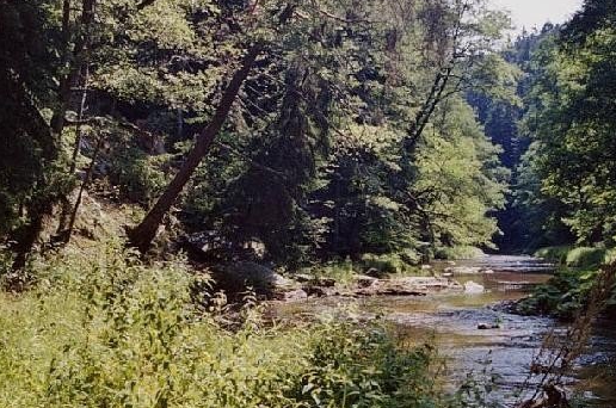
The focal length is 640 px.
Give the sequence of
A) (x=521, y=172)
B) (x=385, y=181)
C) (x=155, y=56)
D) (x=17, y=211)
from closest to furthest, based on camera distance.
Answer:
(x=17, y=211), (x=155, y=56), (x=385, y=181), (x=521, y=172)

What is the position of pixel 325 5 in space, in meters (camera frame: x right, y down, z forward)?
(0.53, -6.09, 20.06)

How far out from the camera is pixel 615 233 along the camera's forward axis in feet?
102

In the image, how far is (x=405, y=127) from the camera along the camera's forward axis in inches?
1343

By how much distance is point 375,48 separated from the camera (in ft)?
69.1

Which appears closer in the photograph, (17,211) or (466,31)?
(17,211)

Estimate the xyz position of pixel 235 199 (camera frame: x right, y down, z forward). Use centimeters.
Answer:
(-273, -15, 2440)

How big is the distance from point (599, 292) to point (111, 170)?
2000cm

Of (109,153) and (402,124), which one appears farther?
(402,124)

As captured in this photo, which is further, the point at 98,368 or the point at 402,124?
the point at 402,124

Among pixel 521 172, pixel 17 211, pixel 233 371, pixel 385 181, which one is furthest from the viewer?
pixel 521 172

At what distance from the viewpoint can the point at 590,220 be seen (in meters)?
29.2

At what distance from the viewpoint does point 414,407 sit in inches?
236

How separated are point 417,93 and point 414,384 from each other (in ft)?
103

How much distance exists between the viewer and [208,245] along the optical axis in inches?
951

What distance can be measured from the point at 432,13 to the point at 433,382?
13323mm

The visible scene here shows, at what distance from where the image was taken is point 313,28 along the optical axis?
18.8 metres

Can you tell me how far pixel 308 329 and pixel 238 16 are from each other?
13.7 metres

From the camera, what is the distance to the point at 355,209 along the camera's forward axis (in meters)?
32.0

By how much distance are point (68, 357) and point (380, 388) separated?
10.6 feet

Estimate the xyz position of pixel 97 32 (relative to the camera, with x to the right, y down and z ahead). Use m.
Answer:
(-5.10, -4.14, 15.80)

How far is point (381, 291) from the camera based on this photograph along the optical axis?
23.8 m

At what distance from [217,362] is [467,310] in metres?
13.3
